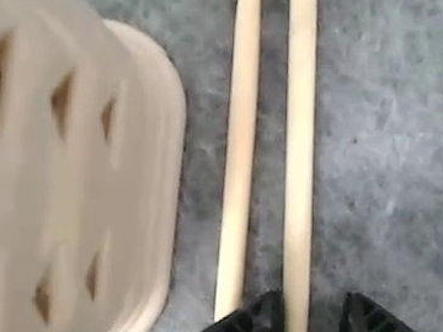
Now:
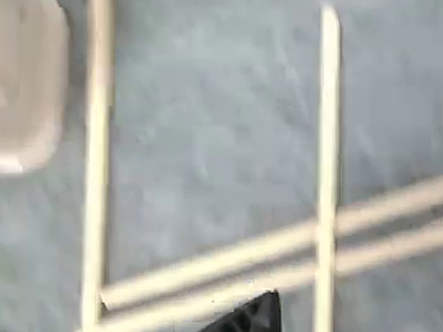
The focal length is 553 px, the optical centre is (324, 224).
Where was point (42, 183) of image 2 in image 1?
out of view
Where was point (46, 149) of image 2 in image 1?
[143, 312]
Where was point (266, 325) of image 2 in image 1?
on the gripper
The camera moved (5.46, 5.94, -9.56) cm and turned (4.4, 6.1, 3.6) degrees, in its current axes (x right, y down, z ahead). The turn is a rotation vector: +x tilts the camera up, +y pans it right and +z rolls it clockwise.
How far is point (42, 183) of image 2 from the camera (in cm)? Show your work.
Match in image 1: out of view, so can't triangulate
Depth by eye ≈ 21.1 cm
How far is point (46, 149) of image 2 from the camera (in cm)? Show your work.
Match in image 1: (143, 312)
Lens distortion: small
Corrected for the turn = (143, 312) rotated by (-4.4, -6.1, -3.6) degrees = (79, 375)
Parallax in y = 375 − 149 = 226 px
Pixels from centre = 375 − 224 = 151 px
Depth = (focal length × move down − pixels from centre × move ahead) ÷ parallax = (553 × 5.94 − 151 × (-9.56)) ÷ 226 = (3284.82 − (-1443.56)) ÷ 226 = 4728.38 ÷ 226 = 20.9 cm
